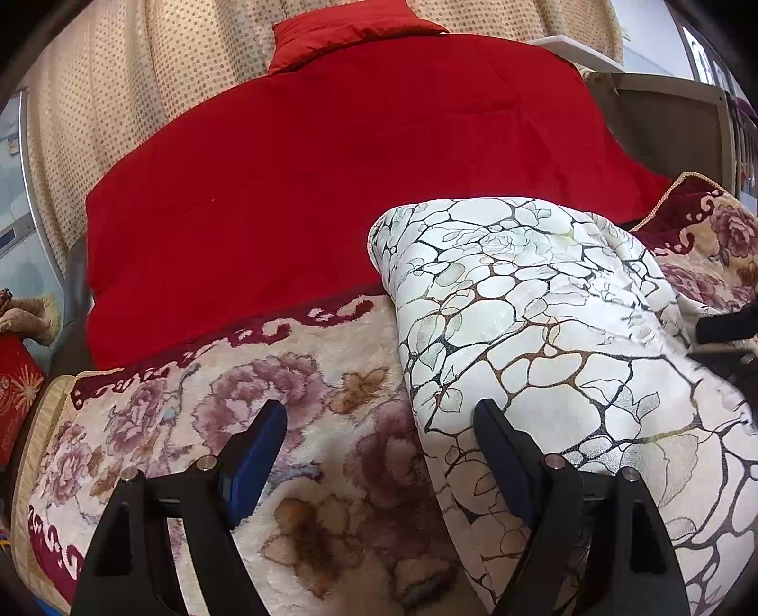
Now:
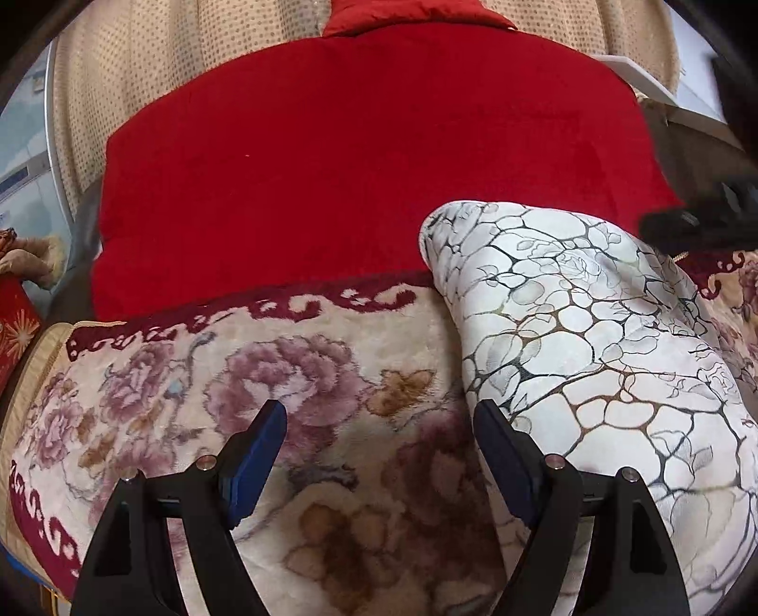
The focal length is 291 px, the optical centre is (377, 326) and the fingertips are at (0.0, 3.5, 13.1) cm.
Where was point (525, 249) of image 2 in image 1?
[450, 240]
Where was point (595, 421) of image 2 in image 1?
[519, 385]
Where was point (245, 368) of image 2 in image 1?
[226, 390]
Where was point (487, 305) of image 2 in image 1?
[414, 293]
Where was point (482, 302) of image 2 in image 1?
[410, 291]
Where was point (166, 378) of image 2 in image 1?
[161, 409]
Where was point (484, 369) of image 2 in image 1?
[415, 350]
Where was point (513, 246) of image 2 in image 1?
[439, 238]
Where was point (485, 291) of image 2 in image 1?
[413, 281]
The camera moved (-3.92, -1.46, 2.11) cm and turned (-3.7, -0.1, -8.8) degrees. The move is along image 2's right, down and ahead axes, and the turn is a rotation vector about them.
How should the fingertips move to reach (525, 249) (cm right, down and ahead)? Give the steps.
Match in image 1: (450, 240)
Lens distortion: too large to triangulate
Depth ≈ 16.4 cm
Right of the camera ≈ 9.4 cm
Down from the camera ≈ -4.9 cm
Offset = (right, down, depth) − fingertips = (9.4, -4.9, 16.4) − (0.0, 3.5, 13.1) = (9.4, -8.4, 3.3) cm
If I closed now, would that point be between the fingertips? no
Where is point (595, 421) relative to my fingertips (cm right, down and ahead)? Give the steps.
Match in image 1: (519, 385)
Lens distortion: too large to triangulate
Depth ≈ 8.9 cm
Right of the camera ≈ 8.8 cm
Down from the camera ≈ 3.8 cm
Offset = (right, down, depth) − fingertips = (8.8, 3.8, 8.9) − (0.0, 3.5, 13.1) = (8.8, 0.3, -4.2) cm
If I closed now, would that point be between the fingertips? no
